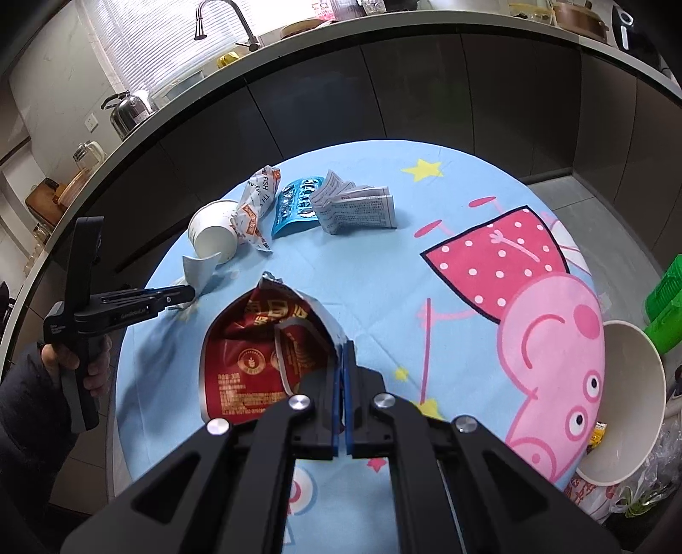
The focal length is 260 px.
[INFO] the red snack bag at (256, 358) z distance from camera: 12.5 cm.
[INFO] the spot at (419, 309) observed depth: 18.5 cm.
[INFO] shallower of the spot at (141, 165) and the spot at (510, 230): The spot at (510, 230).
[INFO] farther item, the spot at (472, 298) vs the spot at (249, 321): The spot at (472, 298).
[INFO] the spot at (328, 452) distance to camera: 6.4 cm.
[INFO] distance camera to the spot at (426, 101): 65.6 cm.
